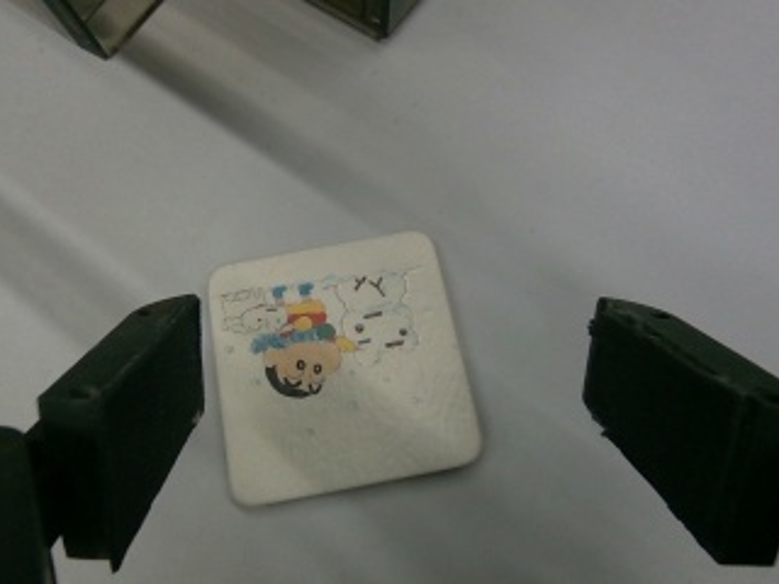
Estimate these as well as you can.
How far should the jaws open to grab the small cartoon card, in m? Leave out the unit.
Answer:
0.058
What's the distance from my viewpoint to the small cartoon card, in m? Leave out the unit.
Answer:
0.124
